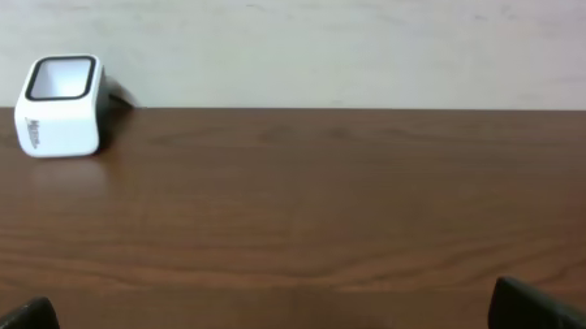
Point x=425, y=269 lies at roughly 33.7 cm from the camera.
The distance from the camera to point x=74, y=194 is 40.5 cm.
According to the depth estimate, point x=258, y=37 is 54.9 cm from the camera.
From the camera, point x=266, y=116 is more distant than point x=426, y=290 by 25.9 cm.
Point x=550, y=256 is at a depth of 35.5 cm.
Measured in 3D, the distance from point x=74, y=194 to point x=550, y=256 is 43.1 cm.
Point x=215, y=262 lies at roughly 33.3 cm from the camera.
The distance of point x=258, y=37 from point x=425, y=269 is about 35.9 cm.
